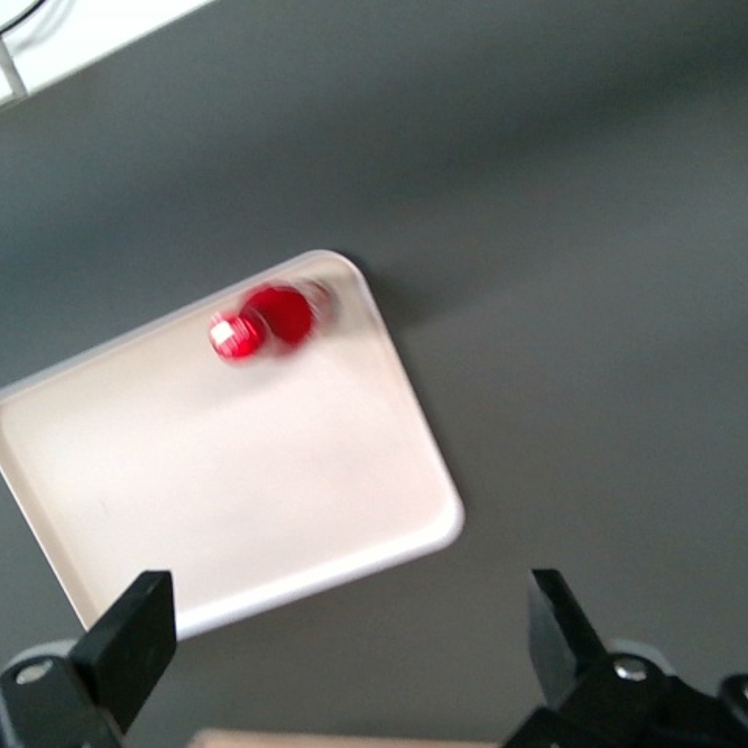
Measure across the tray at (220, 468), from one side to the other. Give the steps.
True span ≈ 26.0 cm
Opposite edges: (157, 321), (282, 604)
Span in pixels = √((282 − 157)² + (604 − 321)²) = 309 px
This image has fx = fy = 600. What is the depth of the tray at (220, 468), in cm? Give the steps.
Depth = focal length × true span / span in pixels = 600 × 26.0 / 309 = 50.5 cm
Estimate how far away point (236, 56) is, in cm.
44.6
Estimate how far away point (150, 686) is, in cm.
12.9
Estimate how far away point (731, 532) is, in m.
0.47
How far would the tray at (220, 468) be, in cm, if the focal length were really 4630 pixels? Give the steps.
Depth = focal length × true span / span in pixels = 4630 × 26.0 / 309 = 389.6 cm
